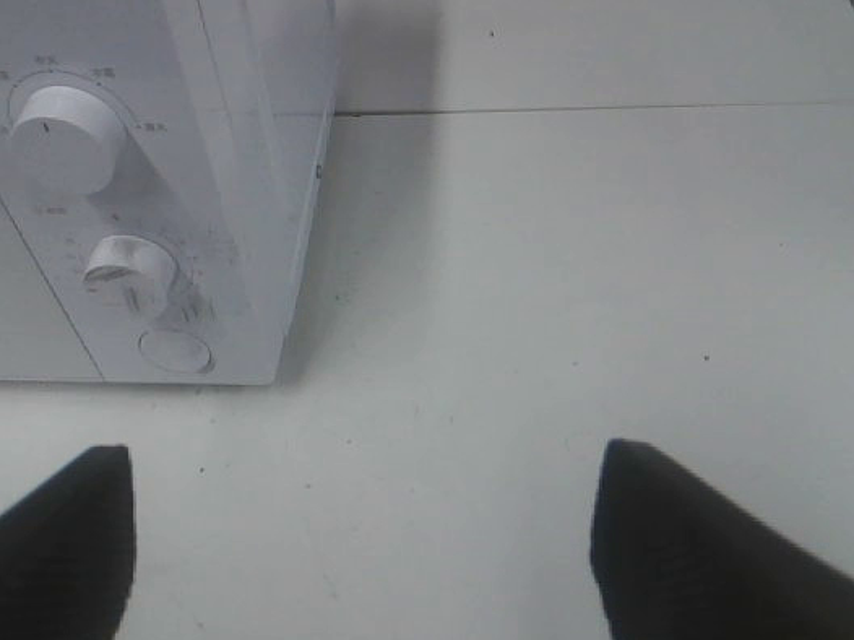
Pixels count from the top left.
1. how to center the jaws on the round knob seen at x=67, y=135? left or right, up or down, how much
0.099 m left; 0.021 m up
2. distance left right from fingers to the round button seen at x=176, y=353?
0.087 m left
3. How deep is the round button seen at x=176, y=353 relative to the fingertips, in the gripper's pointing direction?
0.267 m
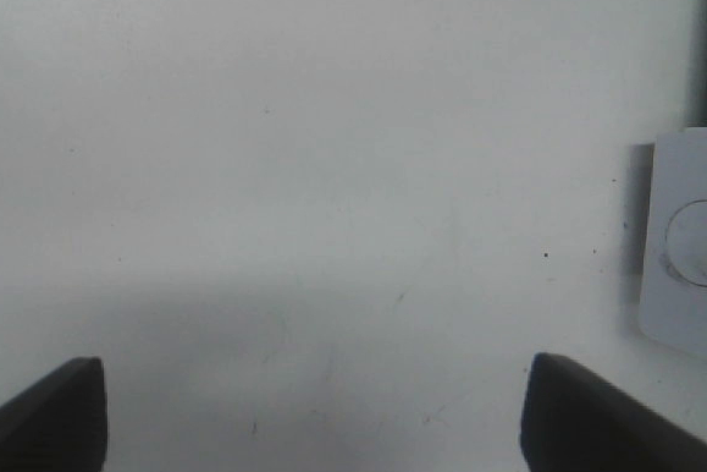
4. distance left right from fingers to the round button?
0.160 m right
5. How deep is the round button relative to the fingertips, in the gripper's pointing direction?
0.140 m
